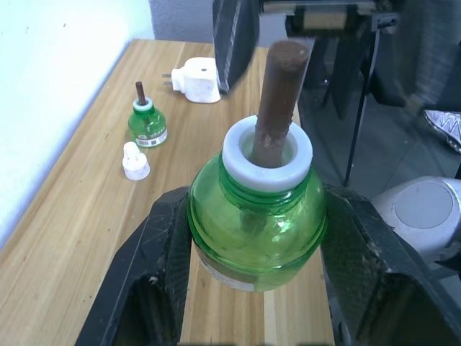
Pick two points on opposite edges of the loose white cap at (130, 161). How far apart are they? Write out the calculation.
Real span ~ 2.6 cm
Opposite edges: (122, 164), (146, 157)
Apparent span = sqrt((146 - 122)**2 + (164 - 157)**2) = 25 px
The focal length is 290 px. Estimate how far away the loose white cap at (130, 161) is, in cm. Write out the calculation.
Depth = focal length * real span / apparent span = 290 * 2.6 / 25 = 30.2 cm
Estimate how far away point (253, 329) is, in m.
0.215
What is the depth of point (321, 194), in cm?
8.3
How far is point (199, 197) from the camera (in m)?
0.081
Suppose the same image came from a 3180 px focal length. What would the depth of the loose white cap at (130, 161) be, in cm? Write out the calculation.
Depth = focal length * real span / apparent span = 3180 * 2.6 / 25 = 330.7 cm
